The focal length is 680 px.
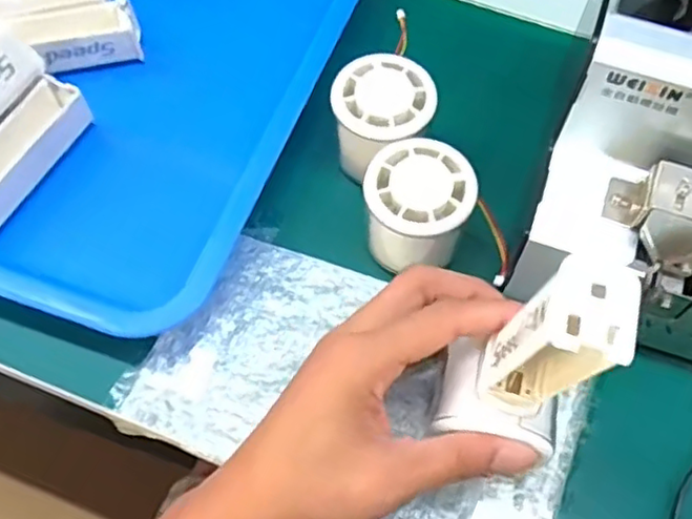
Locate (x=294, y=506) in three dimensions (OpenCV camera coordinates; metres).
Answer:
(-0.021, 0.099, 0.276)

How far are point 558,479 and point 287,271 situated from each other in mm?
181

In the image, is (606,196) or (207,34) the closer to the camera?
(606,196)

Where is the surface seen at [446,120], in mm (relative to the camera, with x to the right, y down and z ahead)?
(62, -85, 416)

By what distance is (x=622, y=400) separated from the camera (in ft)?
1.161

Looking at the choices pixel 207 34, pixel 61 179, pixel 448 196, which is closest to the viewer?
pixel 448 196

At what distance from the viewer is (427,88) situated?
0.379m

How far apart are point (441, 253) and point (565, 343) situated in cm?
18.0

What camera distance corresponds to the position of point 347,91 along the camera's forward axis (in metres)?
0.378

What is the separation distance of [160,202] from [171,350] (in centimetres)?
14.4

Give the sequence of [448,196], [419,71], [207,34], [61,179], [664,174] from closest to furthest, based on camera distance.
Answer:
[664,174] → [448,196] → [419,71] → [61,179] → [207,34]

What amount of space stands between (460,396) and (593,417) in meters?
0.092

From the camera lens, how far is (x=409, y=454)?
27.9cm

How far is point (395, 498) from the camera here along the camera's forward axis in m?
0.277

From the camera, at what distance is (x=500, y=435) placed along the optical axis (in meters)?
0.287

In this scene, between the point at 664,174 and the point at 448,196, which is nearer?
the point at 664,174

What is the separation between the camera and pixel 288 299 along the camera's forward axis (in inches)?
14.92

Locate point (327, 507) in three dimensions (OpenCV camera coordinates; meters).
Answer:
(-0.007, 0.100, 0.276)

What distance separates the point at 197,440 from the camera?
0.348 meters

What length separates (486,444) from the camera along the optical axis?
0.286 metres

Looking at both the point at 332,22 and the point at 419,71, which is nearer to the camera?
the point at 419,71

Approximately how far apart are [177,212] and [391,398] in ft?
0.719

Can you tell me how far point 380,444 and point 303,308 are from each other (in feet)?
0.384
